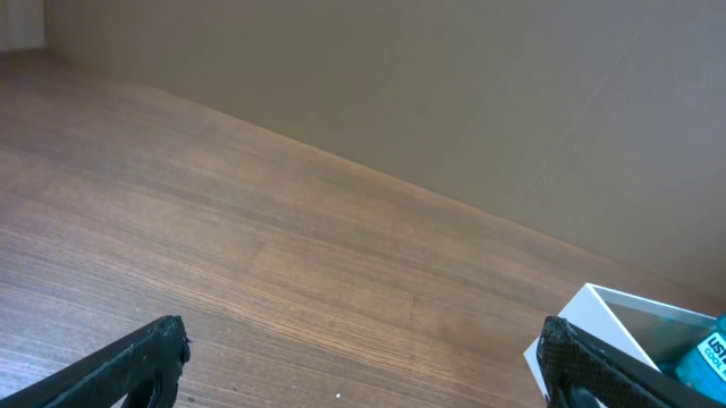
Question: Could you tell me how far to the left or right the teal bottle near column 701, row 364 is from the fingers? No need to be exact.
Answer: Right 32 cm.

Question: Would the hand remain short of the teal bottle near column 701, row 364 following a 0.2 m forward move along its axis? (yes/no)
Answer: No.

